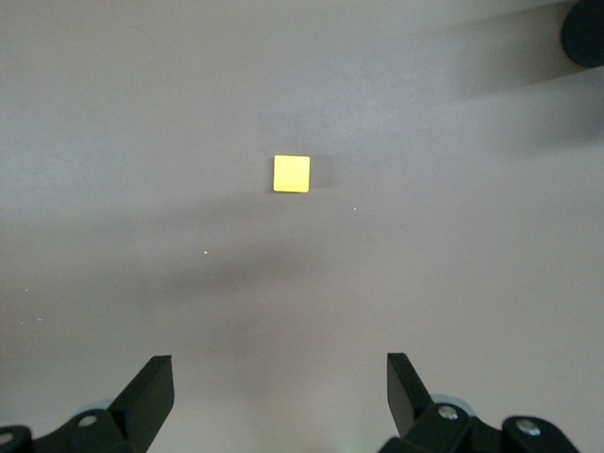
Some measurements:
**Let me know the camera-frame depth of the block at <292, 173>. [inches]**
20.1 in.

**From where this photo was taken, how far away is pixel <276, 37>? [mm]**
519 mm.

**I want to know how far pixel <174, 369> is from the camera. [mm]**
631 mm.

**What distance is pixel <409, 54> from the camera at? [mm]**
520 mm.

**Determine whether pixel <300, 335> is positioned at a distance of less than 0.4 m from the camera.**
Nope.

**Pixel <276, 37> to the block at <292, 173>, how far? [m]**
0.198 m.

